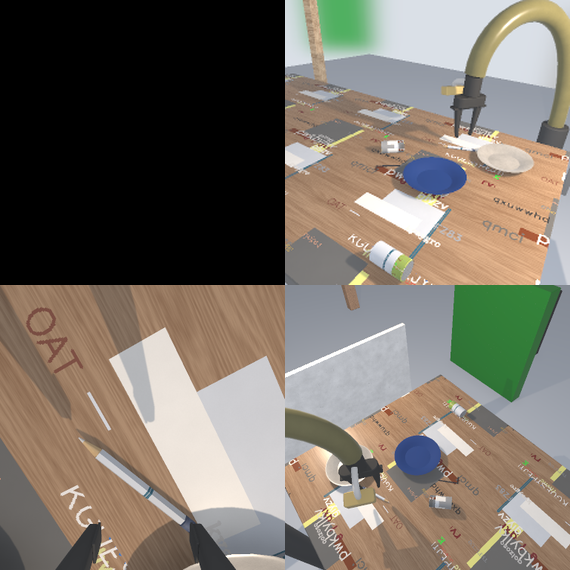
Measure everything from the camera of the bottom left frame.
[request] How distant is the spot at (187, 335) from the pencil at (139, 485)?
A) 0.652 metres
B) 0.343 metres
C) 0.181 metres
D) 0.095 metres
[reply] D
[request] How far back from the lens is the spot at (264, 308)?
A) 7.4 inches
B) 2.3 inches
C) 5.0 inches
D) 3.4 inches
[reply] C
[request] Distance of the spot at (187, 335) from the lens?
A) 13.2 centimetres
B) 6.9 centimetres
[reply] A
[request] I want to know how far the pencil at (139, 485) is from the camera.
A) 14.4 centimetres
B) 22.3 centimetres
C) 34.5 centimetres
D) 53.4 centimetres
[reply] A
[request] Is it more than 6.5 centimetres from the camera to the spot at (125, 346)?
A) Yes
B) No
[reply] A
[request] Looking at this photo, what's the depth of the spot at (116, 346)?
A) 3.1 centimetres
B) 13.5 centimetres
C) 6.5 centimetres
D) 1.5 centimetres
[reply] B
